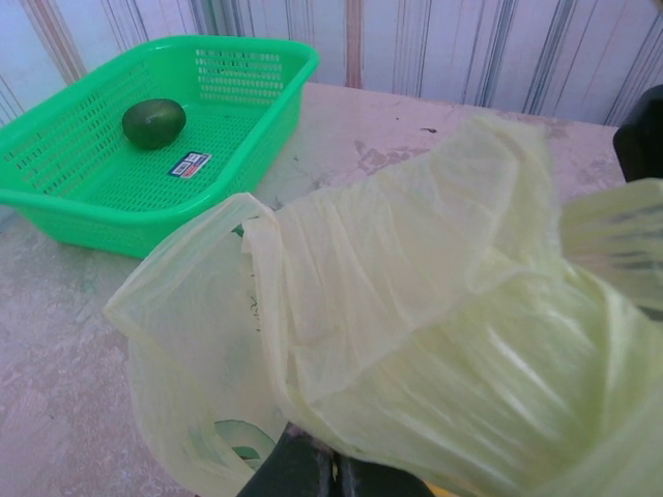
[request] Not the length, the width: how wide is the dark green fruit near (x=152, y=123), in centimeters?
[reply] About 8.1 centimeters
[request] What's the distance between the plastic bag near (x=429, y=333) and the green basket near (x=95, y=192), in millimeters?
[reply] About 508 millimeters
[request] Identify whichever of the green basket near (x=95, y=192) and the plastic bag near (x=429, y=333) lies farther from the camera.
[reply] The green basket
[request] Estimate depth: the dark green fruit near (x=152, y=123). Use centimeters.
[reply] About 50.6 centimeters
